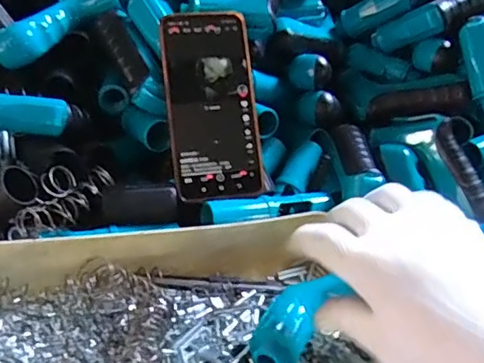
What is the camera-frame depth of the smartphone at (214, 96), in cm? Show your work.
Edges: (199, 11), (223, 198)
Physical span parallel to the image plane ≈ 16.4 cm
Span in pixels = √((223 - 199)² + (198 - 11)²) = 189 px
Focal length ≈ 550 px
Depth = focal length · physical span / span in pixels = 550 · 16.4 / 189 = 47.7 cm
